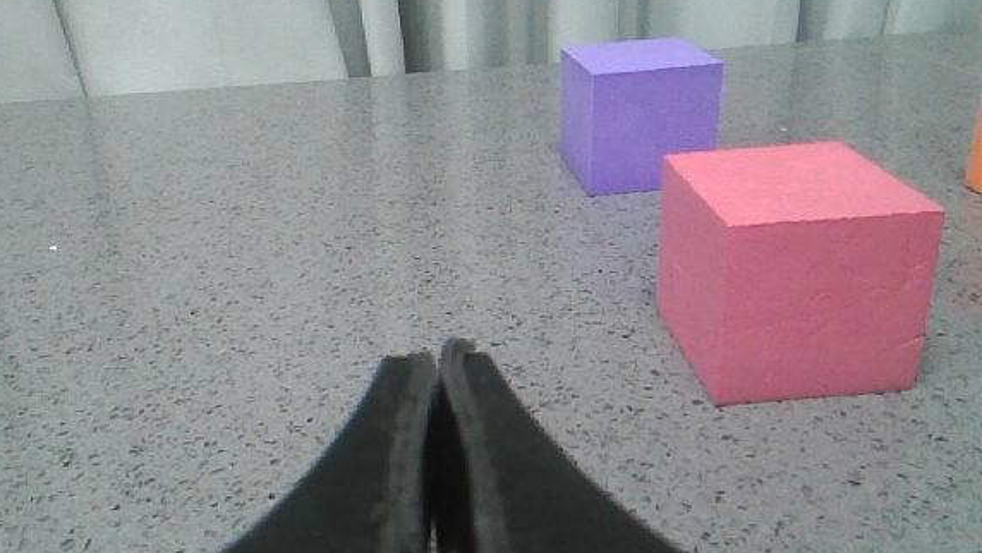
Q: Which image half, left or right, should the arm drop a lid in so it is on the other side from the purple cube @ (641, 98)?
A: left
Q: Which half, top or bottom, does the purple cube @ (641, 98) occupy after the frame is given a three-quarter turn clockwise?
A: top
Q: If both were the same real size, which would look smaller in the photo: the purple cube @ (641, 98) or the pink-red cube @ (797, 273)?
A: the purple cube
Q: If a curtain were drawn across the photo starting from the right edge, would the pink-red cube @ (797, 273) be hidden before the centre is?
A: yes
